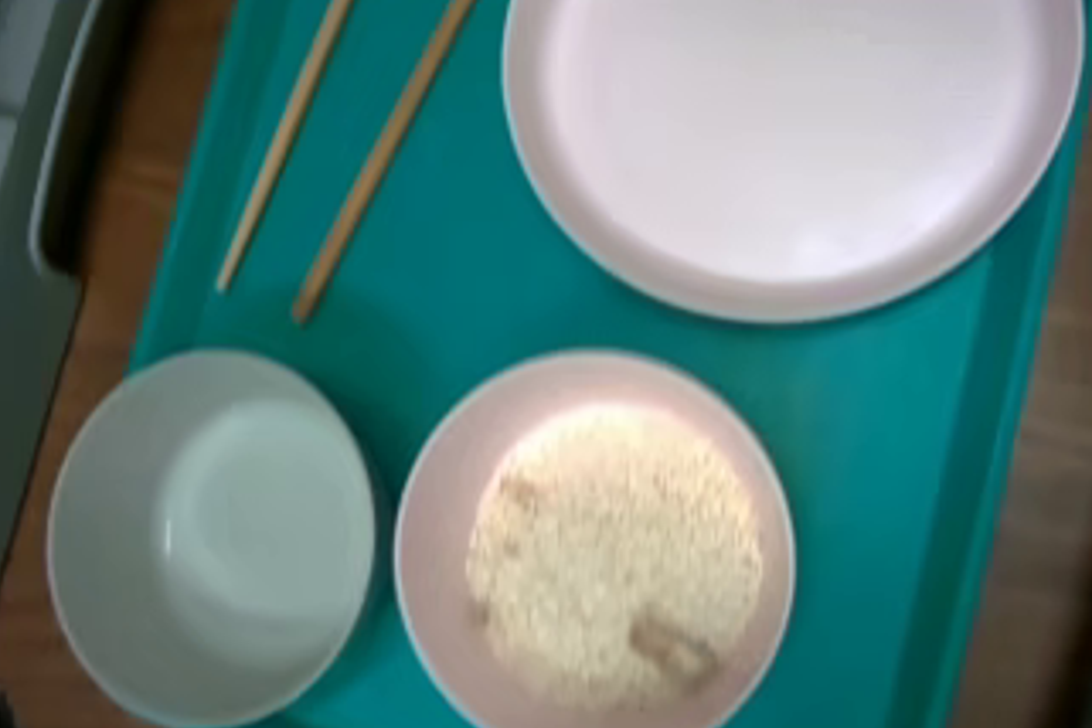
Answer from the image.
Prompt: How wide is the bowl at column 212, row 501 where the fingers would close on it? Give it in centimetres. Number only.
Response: 10.9

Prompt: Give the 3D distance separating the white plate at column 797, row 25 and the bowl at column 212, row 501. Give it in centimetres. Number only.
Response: 26.7

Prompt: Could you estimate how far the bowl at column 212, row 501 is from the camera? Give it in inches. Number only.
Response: 15.9

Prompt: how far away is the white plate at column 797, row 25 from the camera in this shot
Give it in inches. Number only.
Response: 14.7

